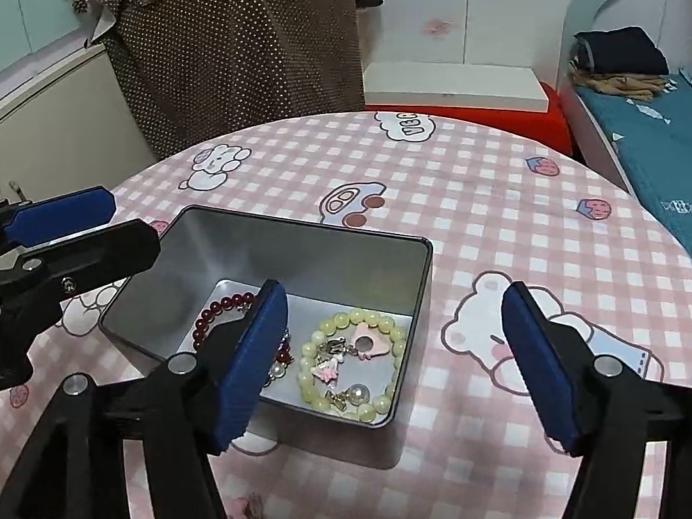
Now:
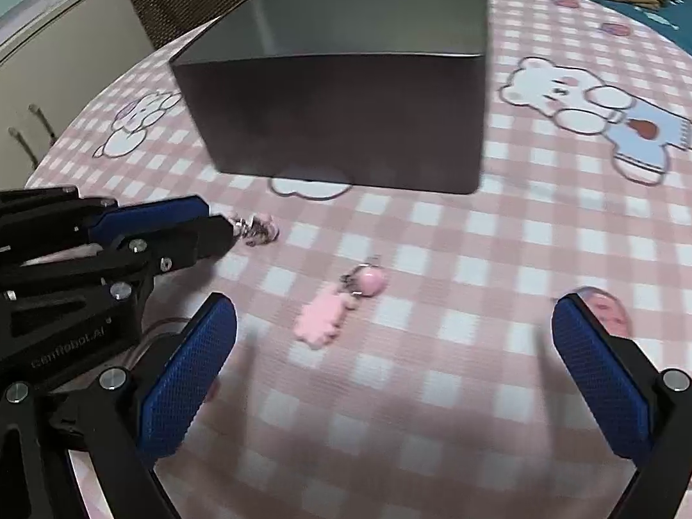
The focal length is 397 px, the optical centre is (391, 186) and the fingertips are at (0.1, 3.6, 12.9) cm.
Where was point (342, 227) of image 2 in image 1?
[269, 488]
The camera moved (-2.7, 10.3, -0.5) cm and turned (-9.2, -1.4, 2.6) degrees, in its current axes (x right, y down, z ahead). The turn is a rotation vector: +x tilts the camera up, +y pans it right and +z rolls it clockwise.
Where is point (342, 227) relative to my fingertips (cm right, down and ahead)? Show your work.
In image 1: (269, 488)
Lens distortion: too large to triangulate
Depth by eye: about 16.9 cm
Right of the camera = (x - centre x) * depth / focal length = (342 - 391) * 16.9 / 397 = -2.1 cm
Down from the camera = (y - centre y) * depth / focal length = (227 - 186) * 16.9 / 397 = 1.7 cm
Offset = (right, down, depth) - fingertips = (-2.1, 1.7, 16.9) - (0.1, 3.6, 12.9) = (-2.2, -1.9, 4.0) cm
Between the fingers? no
